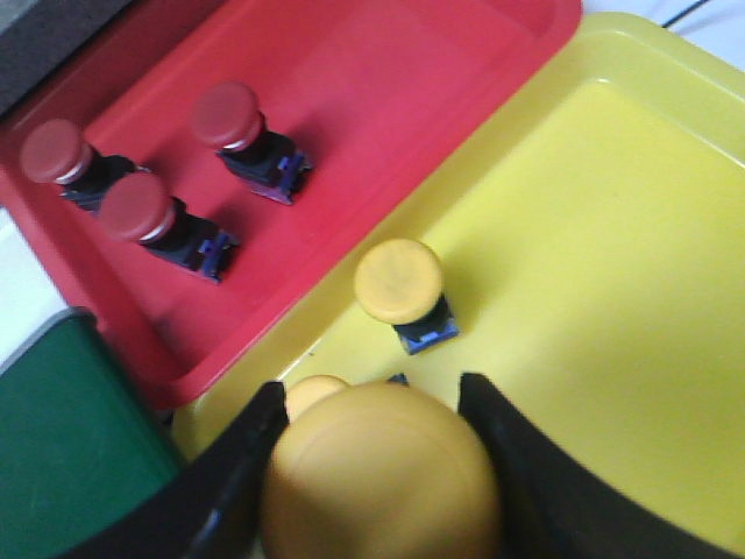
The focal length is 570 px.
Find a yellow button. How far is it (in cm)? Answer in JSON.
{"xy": [399, 274], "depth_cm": 24.1}
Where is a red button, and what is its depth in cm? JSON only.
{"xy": [226, 117], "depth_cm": 28.9}
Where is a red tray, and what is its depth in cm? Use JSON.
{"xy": [378, 86], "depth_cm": 36.2}
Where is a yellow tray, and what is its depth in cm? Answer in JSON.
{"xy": [583, 221], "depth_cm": 30.2}
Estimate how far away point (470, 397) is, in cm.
10.2
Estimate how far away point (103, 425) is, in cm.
26.0
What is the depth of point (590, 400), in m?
0.273
